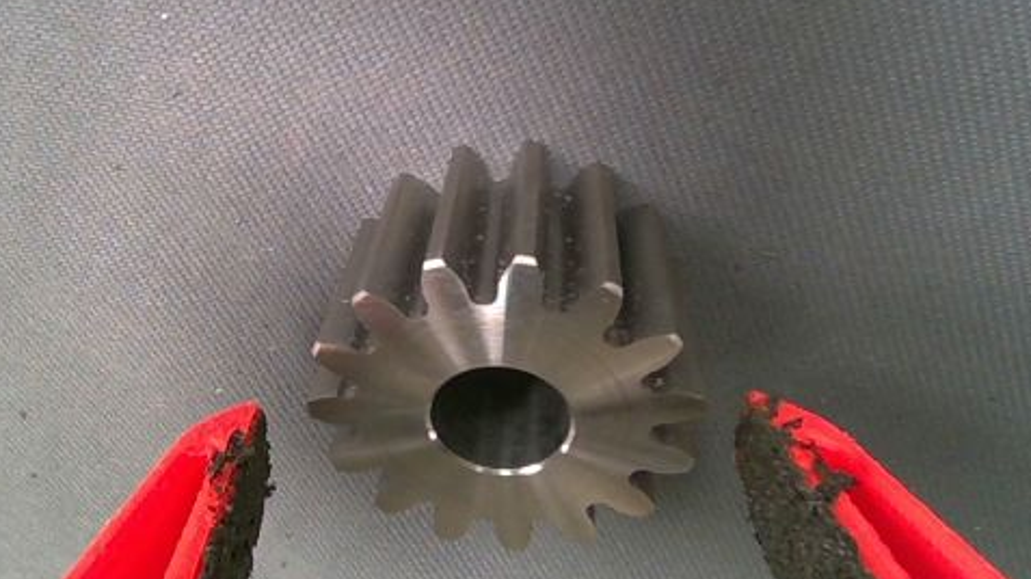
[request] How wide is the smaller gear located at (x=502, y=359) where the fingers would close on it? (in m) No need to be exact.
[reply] about 0.04 m
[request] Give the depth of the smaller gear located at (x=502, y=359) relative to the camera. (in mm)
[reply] about 81 mm
